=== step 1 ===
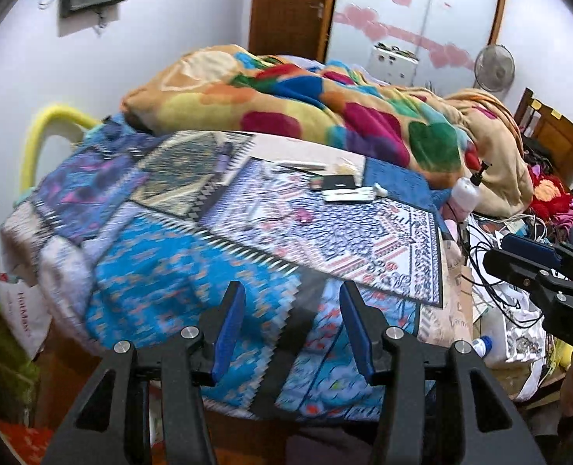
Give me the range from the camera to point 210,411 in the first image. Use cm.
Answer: 25.0 centimeters
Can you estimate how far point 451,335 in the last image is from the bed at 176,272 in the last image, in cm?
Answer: 33.5 centimeters
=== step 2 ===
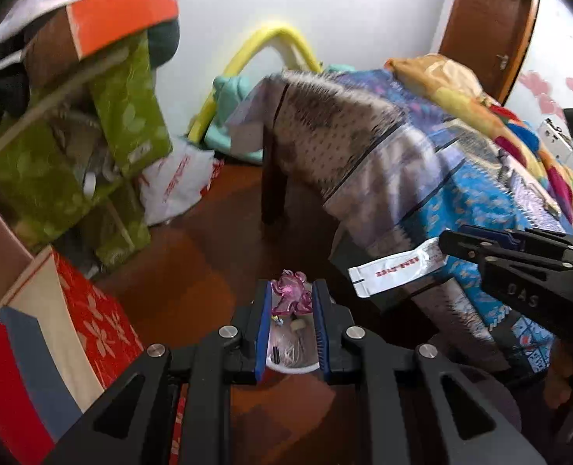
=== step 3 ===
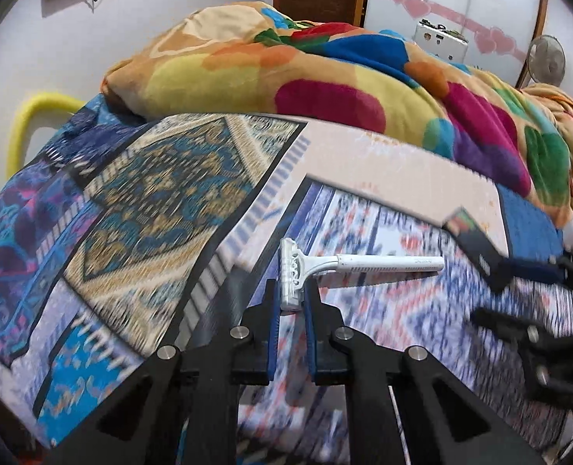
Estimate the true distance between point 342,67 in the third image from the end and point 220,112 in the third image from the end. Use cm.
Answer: 66.8 centimeters
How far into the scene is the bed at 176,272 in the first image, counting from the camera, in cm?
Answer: 25.1 centimeters
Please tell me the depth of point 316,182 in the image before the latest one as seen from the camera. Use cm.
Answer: 41.7 centimeters
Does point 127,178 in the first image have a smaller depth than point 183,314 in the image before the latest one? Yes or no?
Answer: yes
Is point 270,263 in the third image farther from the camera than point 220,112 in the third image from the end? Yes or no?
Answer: no
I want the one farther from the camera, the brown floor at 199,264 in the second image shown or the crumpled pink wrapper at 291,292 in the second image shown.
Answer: the brown floor
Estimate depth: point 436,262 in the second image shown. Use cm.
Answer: 15.6 centimeters
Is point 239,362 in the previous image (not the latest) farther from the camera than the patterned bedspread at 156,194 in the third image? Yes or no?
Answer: no
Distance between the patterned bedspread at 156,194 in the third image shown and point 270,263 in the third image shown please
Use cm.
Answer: 11.5 centimeters
